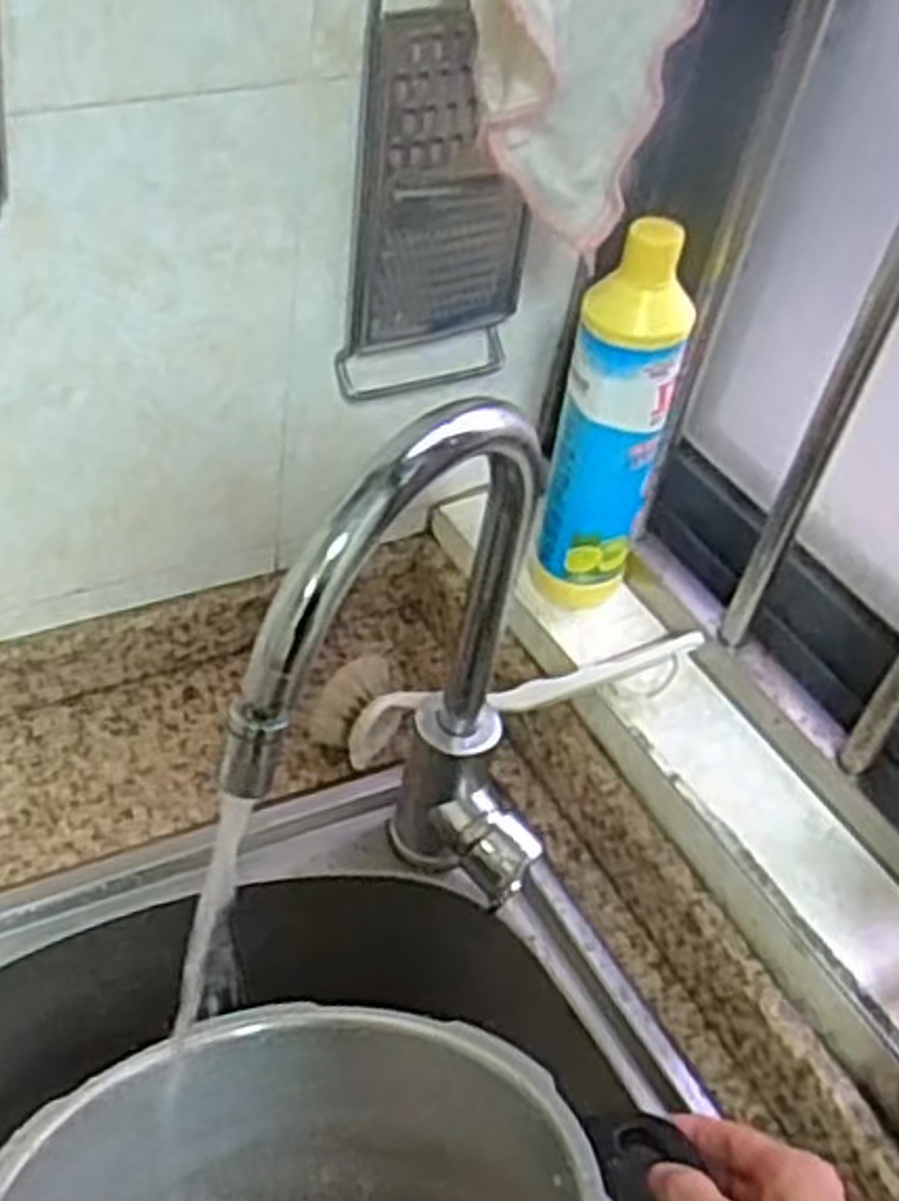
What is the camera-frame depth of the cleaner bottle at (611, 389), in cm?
68.6
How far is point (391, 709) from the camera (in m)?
0.71
